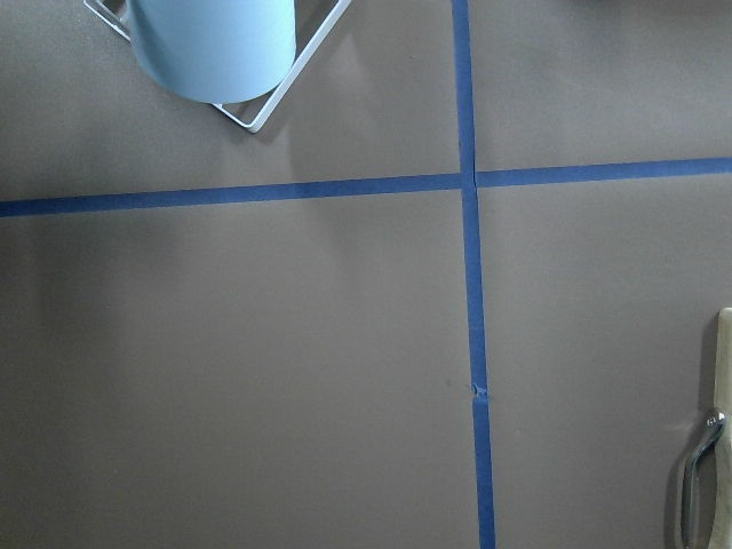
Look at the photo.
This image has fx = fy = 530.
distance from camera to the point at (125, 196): 335 mm.
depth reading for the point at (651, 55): 326 mm.
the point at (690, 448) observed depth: 330 mm.
